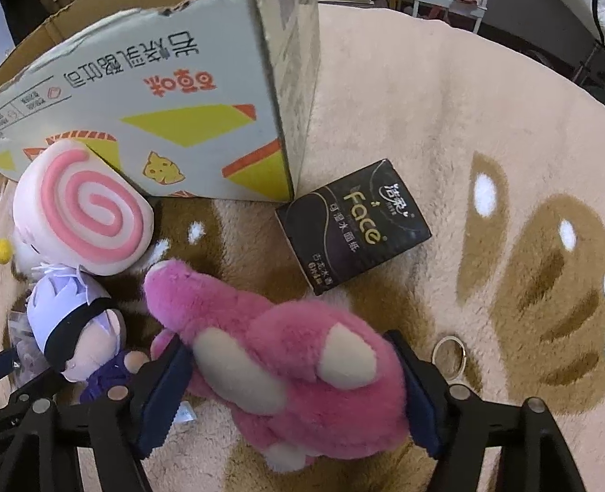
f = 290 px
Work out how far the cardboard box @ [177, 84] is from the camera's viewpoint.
78 mm
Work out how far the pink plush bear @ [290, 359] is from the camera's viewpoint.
83 mm
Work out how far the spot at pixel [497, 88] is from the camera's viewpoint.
185 mm
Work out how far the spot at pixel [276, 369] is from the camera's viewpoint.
87 mm
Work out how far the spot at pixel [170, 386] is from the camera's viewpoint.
79 mm
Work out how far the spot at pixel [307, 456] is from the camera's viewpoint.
93 mm
